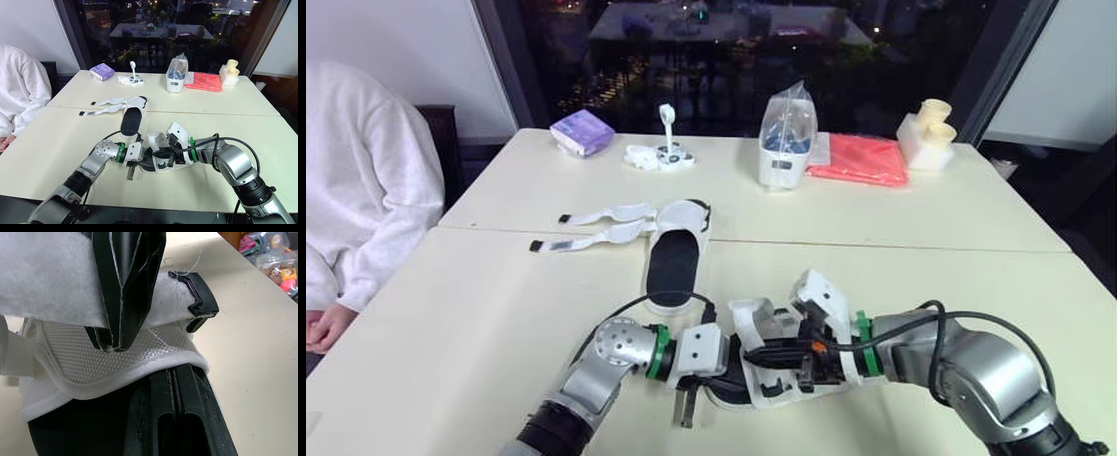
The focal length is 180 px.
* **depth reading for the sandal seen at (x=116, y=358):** 8 cm.
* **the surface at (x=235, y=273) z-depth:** 19 cm.
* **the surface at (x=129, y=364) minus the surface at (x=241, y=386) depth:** -3 cm.
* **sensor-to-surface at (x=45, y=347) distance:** 11 cm.
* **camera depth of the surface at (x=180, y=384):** 6 cm.
